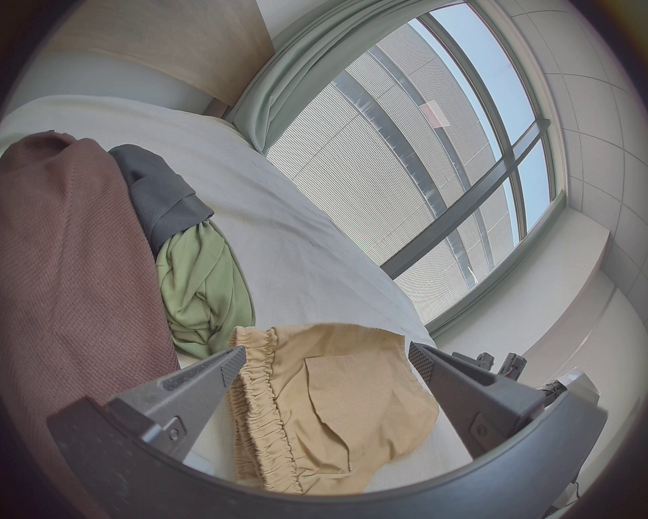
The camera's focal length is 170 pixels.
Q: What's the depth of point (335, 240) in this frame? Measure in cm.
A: 77.3 cm
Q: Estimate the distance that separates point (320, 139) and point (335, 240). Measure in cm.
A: 69.5 cm
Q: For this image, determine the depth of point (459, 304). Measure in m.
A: 1.581 m
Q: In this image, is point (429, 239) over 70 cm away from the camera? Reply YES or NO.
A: YES
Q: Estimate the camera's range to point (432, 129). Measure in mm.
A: 932 mm
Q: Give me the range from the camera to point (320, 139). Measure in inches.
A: 38.0 in
